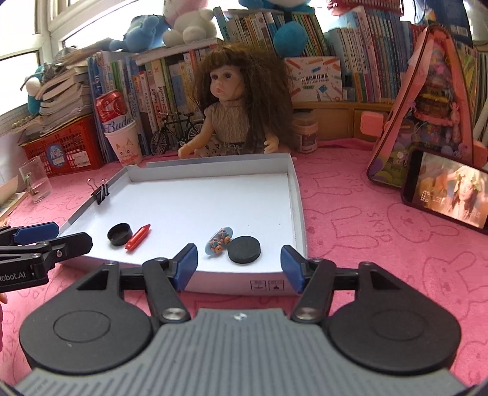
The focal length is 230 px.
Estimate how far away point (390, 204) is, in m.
0.259
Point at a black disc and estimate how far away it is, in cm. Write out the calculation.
Pixel: (243, 249)
Edges: (227, 250), (260, 250)
Size in pixels = 260 − 227 = 33 px
Physical size ≈ 3.3 cm
Distance from the camera = focal length × physical size / size in pixels = 230 × 3.3 / 33 = 23.0 cm
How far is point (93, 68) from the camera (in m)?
0.406
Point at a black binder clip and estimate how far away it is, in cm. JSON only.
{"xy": [100, 193], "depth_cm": 31.5}
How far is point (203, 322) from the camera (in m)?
0.052
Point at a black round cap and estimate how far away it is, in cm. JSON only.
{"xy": [119, 234], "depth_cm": 25.5}
